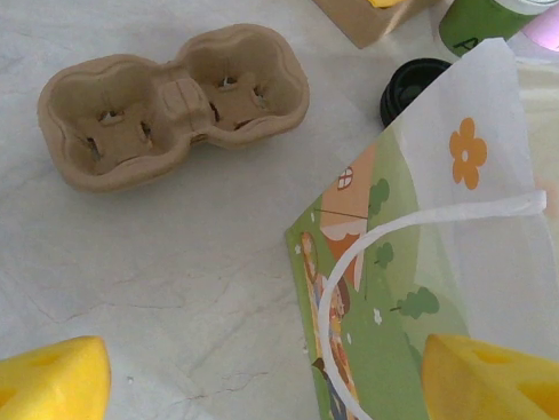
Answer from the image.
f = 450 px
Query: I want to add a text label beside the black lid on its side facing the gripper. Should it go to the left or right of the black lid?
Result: left
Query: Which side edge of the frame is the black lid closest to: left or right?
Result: right
